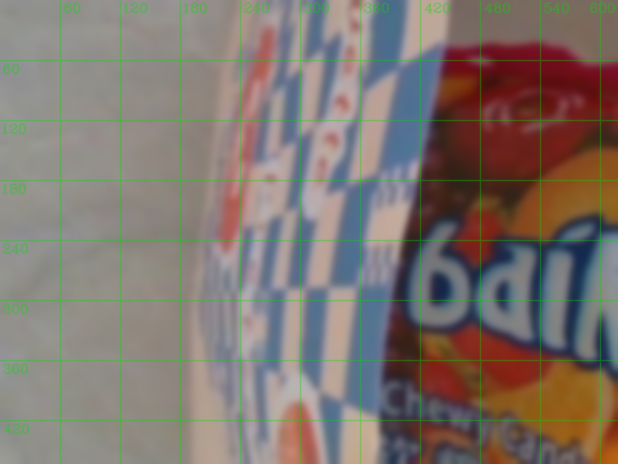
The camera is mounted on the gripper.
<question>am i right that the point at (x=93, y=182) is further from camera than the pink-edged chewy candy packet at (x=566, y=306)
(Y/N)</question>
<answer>Y</answer>
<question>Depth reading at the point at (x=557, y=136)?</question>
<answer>214mm</answer>
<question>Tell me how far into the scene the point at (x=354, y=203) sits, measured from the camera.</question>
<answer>104mm</answer>
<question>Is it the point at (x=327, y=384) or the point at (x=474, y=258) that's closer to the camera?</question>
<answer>The point at (x=327, y=384)</answer>
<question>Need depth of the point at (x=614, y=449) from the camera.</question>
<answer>182mm</answer>
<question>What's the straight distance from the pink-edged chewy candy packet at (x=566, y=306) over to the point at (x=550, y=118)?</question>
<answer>51mm</answer>
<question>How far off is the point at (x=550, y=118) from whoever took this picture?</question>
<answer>219mm</answer>
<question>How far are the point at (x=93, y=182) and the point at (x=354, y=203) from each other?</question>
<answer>255mm</answer>
